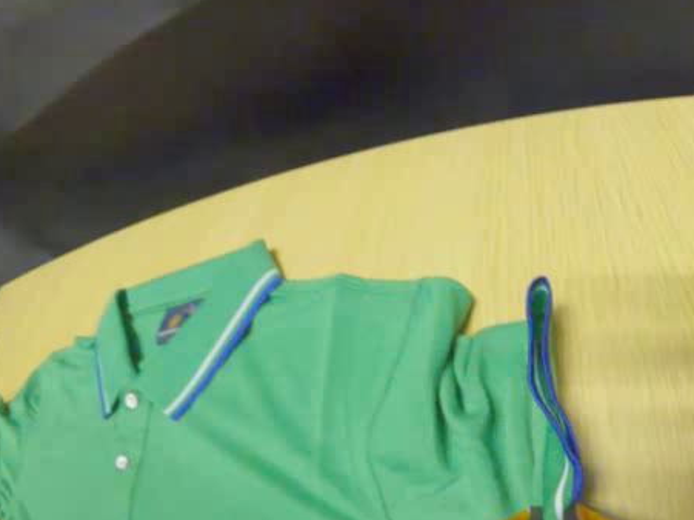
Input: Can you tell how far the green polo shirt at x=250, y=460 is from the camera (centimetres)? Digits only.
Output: 19.9
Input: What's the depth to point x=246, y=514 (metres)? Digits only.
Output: 0.179
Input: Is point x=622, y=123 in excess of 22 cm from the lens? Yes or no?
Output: Yes.
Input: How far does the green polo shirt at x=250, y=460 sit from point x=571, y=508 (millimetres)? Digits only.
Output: 139
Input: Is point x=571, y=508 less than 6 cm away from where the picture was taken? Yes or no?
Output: No.
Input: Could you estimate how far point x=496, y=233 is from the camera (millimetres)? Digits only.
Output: 241
